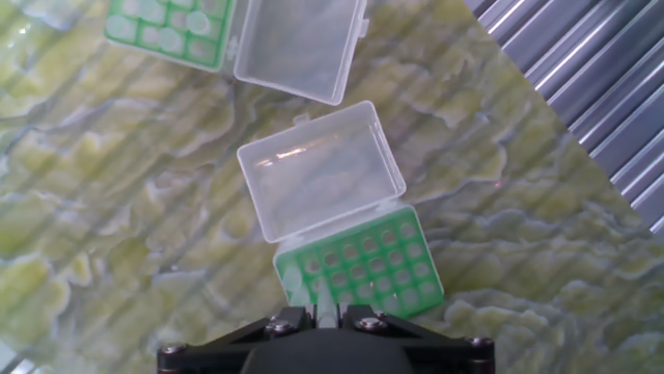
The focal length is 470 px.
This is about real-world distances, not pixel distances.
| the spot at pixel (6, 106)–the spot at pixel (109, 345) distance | 11 in. |
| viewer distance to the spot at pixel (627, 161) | 21 in. |
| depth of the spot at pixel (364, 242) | 15 in. |
